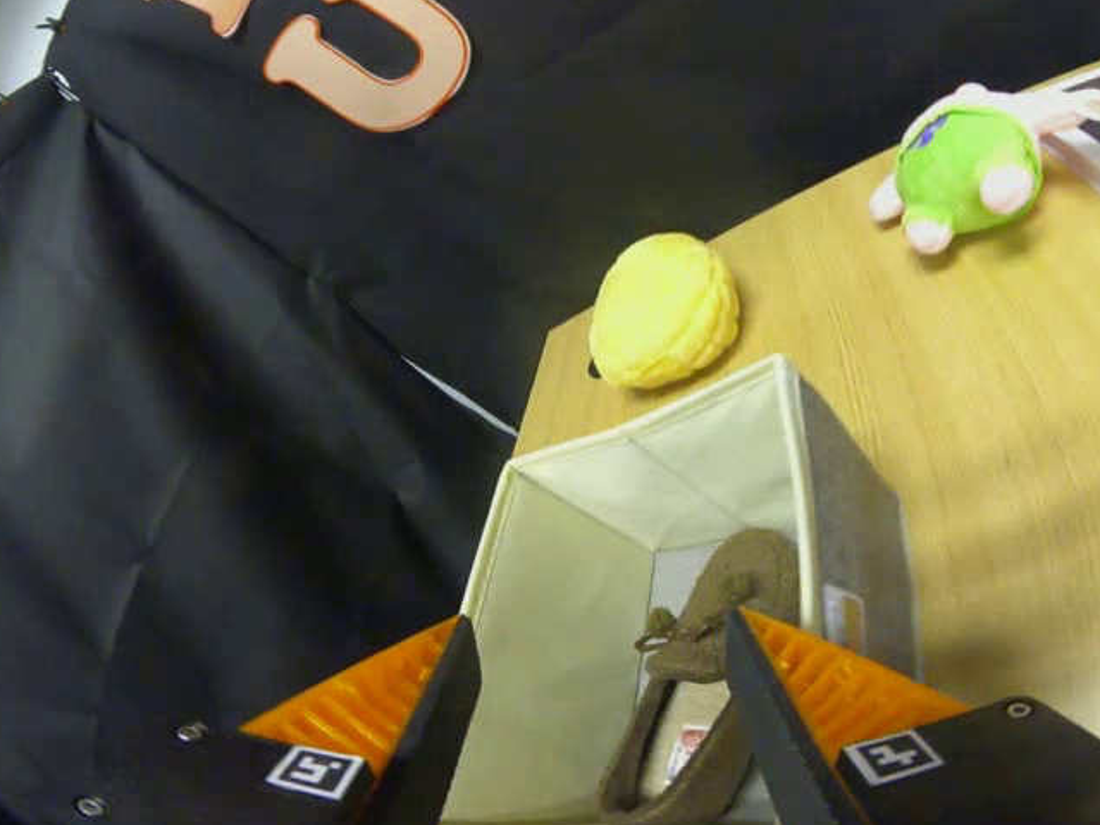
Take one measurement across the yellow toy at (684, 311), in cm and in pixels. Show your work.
Actual size ≈ 14.1 cm
Opposite edges: (591, 311), (741, 311)
Size in pixels = 741 - 591 = 150 px
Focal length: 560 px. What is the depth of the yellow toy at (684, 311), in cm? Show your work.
Distance = focal length * actual size / size in pixels = 560 * 14.1 / 150 = 52.6 cm
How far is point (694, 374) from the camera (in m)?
0.563
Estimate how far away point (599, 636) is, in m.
0.345
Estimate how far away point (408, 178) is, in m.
0.740
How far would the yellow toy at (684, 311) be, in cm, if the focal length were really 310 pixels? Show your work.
Distance = focal length * actual size / size in pixels = 310 * 14.1 / 150 = 29.1 cm
